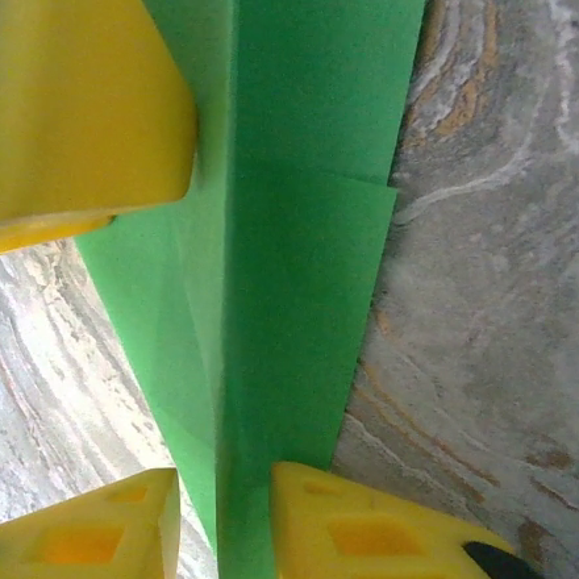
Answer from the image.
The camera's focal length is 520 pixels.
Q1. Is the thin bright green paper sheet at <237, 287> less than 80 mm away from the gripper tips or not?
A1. yes

